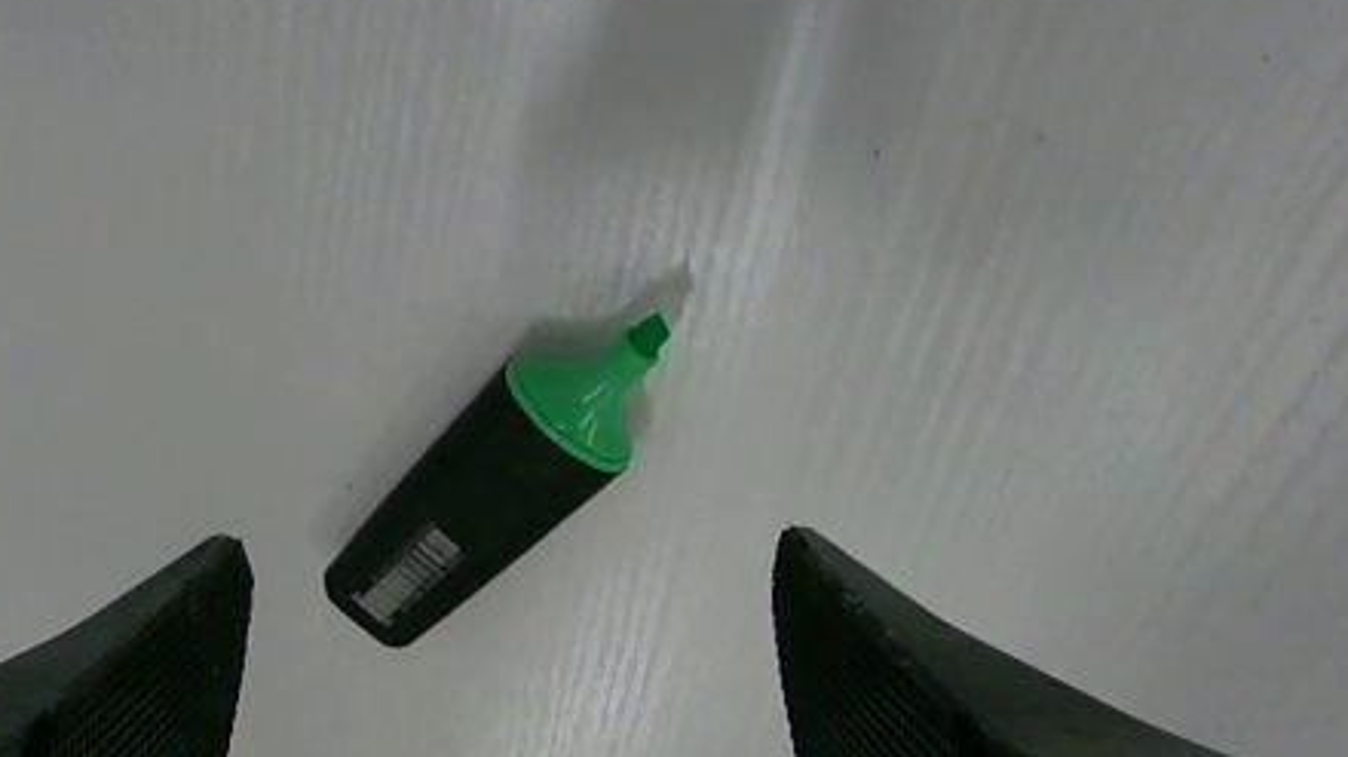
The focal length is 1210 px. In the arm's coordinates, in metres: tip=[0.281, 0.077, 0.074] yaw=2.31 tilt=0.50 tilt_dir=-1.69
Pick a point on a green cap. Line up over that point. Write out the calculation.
Green cap: pixel (571, 396)
Where the gripper would land: (628, 346)
Gap right in the picture ≈ -0.008 m
Gap up in the picture ≈ -0.007 m
Picture right, in the arm's axes = (cos(yaw), sin(yaw)) = (cos(2.31), sin(2.31)) = (-0.674, 0.739)
Picture up, in the arm's axes = (-sin(yaw), cos(yaw)) = (-0.739, -0.674)
Move = gap right · picture right + gap up · picture up = -0.008 · (-0.674, 0.739) + (-0.007) · (-0.739, -0.674) = (0.011, -0.001) m
Goal = tip + move = (0.281, 0.077) + (0.011, -0.001) = (0.292, 0.076) m
Distance to move = √(0.011² + (-0.001)²) = 0.011 m
Lined up before moving (within 0.02 m)? 0.011 < 0.02, so yes
